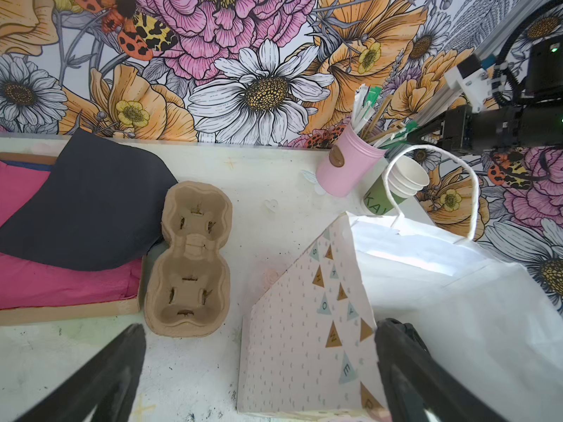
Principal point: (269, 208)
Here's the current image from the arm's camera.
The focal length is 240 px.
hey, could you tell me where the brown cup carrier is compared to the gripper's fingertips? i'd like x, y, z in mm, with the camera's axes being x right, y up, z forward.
(-106, -60, 257)
